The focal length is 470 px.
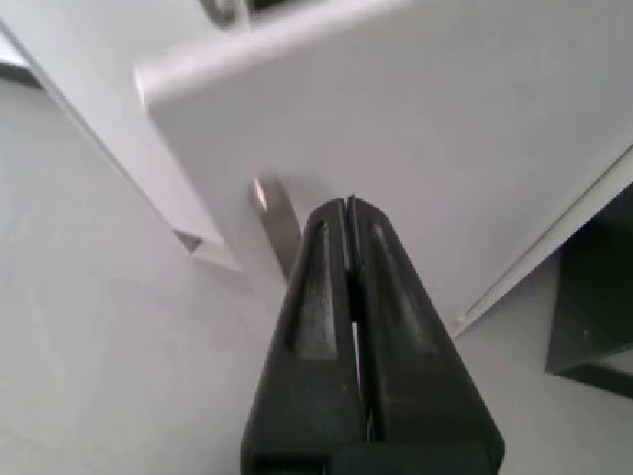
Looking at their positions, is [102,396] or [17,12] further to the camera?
[102,396]

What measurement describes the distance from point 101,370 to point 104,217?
1.134 feet

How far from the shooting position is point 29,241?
1.073 meters

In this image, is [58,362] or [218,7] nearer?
[218,7]

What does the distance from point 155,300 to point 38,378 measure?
28.2cm

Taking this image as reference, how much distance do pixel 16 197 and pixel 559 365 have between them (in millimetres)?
1222

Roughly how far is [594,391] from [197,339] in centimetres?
77.6

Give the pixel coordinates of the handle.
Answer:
(274, 227)

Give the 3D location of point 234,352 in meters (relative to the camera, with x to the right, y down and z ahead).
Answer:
(-0.168, 0.233, 0.957)

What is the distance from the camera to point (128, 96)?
0.492m

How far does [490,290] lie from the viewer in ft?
2.030

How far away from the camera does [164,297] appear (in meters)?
1.005

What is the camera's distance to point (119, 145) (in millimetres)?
610

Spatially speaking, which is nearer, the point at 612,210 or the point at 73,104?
the point at 73,104

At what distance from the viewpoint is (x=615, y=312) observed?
67.7 centimetres

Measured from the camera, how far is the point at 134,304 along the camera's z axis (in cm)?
100.4

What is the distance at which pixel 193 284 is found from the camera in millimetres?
1012

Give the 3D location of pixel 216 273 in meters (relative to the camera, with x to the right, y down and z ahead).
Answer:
(-0.219, 0.077, 1.019)
